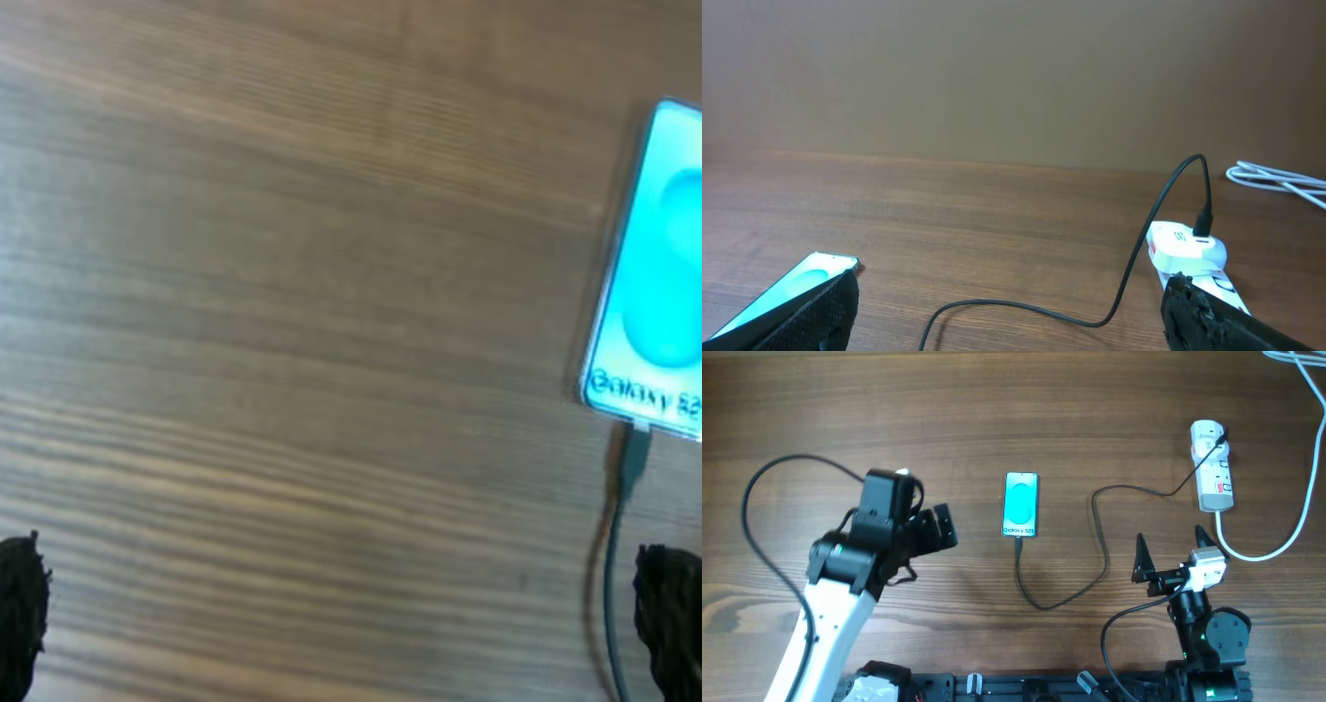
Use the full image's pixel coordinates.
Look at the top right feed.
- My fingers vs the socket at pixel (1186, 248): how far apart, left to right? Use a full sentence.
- The off-center distance of the socket at pixel (1186, 248) from the gripper centerline is 18.0 centimeters to the right.
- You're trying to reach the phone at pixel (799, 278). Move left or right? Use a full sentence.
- To line up with the phone at pixel (799, 278), the gripper must shift left.
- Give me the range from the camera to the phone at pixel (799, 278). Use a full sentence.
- Judging by eye, the phone at pixel (799, 278) is 34.7 centimeters from the camera.
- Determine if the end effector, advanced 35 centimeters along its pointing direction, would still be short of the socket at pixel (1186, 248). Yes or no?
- no
